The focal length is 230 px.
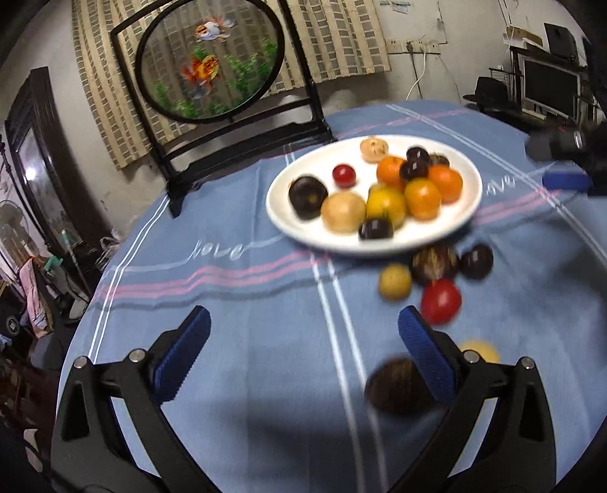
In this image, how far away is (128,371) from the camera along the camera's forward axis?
5.2cm

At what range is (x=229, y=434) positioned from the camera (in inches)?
4.41

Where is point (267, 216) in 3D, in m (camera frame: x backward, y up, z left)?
(-0.298, 0.031, 0.047)

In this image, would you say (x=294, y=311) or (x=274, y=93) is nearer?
(x=294, y=311)

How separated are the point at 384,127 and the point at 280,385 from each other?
47.8cm

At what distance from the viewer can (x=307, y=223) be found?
254 mm

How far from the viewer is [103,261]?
3.116 feet

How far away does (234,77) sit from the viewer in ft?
1.16

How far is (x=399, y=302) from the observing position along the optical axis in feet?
0.54

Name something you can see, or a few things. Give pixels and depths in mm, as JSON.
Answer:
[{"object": "black stand", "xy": [213, 65], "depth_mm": 325}, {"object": "red tomato", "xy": [441, 300], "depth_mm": 130}, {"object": "white plate", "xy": [281, 224], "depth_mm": 222}]

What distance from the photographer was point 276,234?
26.5 centimetres

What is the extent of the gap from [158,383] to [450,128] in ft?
1.71

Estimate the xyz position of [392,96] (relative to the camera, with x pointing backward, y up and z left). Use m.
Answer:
(-0.952, 0.728, -0.451)

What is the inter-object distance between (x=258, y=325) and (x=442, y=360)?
14.8 centimetres

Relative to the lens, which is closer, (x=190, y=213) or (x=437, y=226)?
(x=437, y=226)

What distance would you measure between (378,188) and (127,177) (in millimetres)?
1376

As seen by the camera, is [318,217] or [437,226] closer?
[437,226]

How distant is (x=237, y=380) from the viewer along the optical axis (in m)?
0.15
